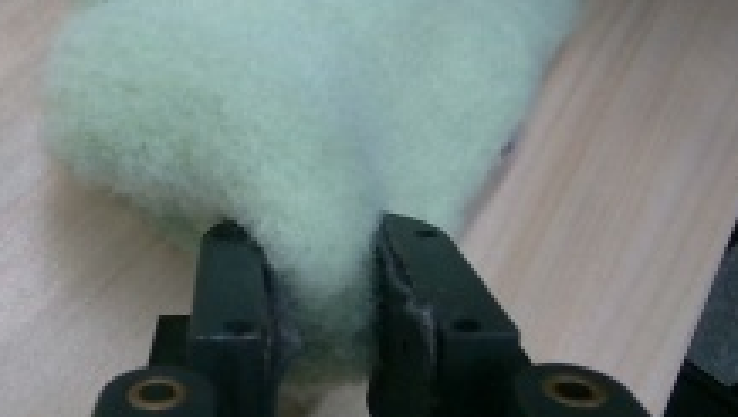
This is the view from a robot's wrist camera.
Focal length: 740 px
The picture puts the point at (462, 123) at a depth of 4.9 in.
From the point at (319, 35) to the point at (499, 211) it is 2.3 in.
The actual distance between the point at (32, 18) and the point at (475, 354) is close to 4.0 in.
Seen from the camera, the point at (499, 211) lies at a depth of 5.7 in.
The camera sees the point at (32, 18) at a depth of 5.0 in.
